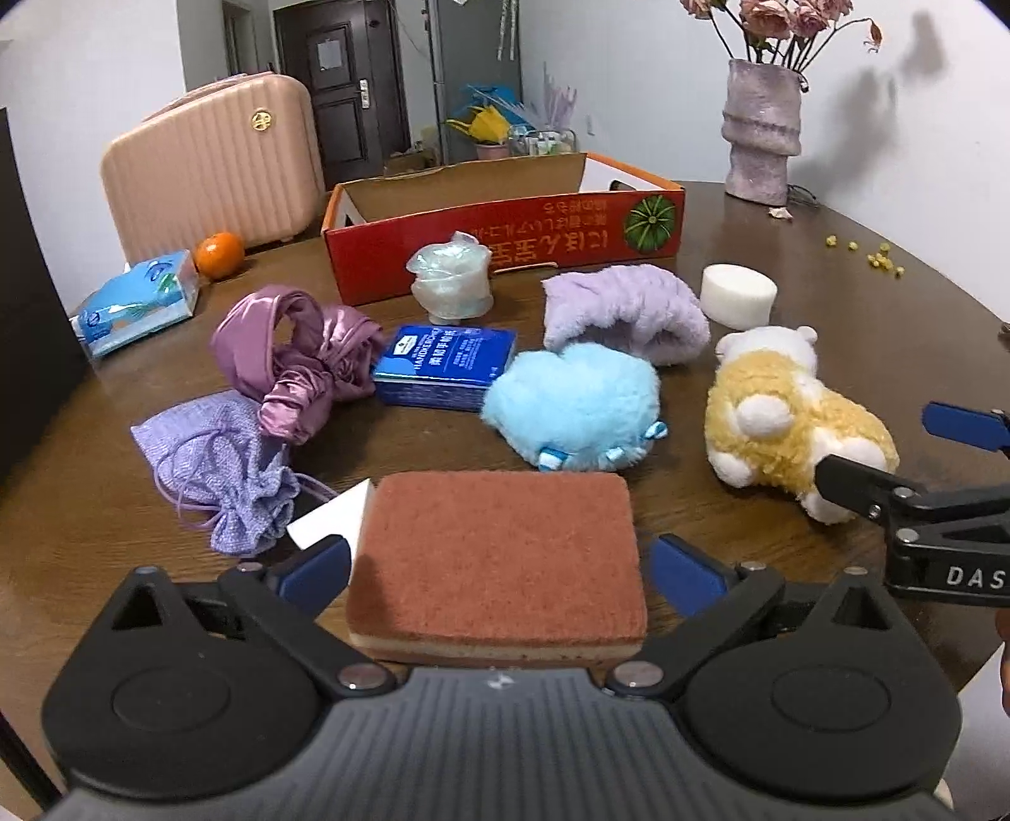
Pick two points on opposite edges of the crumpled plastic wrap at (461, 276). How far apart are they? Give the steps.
Real span ≈ 5.6 cm
Opposite edges: (411, 291), (488, 268)
Span in the image = sqrt((488 - 411)^2 + (291 - 268)^2) = 80 px
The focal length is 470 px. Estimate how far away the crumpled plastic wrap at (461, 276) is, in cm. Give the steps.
Distance = focal length * real span / span in the image = 470 * 5.6 / 80 = 32.9 cm
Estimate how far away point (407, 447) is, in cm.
24.6
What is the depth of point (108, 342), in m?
0.367
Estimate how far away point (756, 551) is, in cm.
18.2
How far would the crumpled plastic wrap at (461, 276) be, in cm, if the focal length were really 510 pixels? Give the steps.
Distance = focal length * real span / span in the image = 510 * 5.6 / 80 = 35.7 cm
